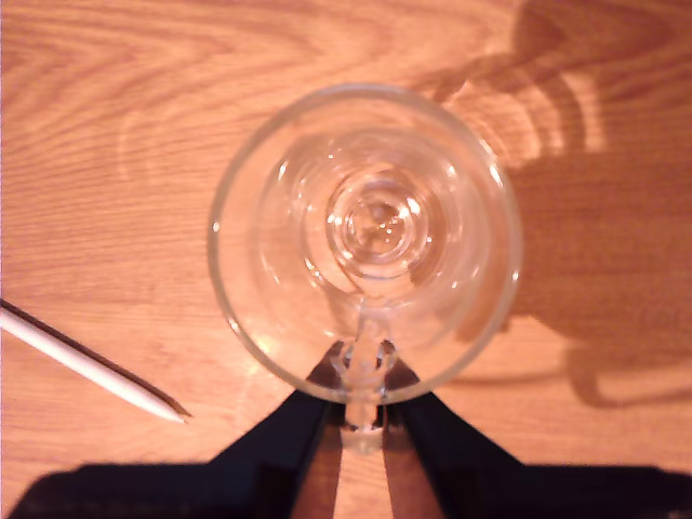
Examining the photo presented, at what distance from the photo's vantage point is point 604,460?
207 mm

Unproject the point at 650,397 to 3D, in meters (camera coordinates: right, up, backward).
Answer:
(0.122, -0.057, -0.202)

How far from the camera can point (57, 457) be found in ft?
0.813

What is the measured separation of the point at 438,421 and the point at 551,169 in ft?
0.466

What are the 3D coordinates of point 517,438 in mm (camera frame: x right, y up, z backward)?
(71, -77, -212)

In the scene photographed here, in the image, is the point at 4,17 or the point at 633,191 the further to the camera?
the point at 4,17

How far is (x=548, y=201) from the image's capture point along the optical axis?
201 mm

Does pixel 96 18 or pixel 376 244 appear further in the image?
pixel 96 18

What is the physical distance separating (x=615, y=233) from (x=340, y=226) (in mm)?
120

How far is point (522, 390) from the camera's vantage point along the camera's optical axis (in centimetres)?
21.0

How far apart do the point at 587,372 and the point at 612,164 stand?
0.085m

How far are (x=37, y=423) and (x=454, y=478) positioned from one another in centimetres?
25.6

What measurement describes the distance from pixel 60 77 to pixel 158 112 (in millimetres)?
51

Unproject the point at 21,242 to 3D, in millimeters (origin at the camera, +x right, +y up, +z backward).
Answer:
(-160, 8, -239)

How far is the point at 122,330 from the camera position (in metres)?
0.235

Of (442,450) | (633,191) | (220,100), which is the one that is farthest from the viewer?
(220,100)

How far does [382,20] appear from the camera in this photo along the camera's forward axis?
0.667 ft

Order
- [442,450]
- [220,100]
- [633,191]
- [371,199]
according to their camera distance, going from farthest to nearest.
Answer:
[220,100], [633,191], [371,199], [442,450]

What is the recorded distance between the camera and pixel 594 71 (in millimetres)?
193

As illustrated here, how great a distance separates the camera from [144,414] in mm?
238

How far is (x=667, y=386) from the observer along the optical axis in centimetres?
20.1

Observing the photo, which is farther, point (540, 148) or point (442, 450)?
point (540, 148)

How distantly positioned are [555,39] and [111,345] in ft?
0.778
